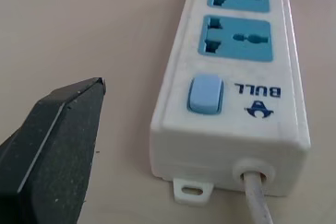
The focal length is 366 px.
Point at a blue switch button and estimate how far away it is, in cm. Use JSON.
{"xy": [205, 94], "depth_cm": 13.5}
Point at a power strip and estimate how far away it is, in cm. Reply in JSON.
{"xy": [232, 80], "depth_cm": 14.5}
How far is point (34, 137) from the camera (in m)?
0.068
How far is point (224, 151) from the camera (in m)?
0.129
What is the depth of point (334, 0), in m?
0.259
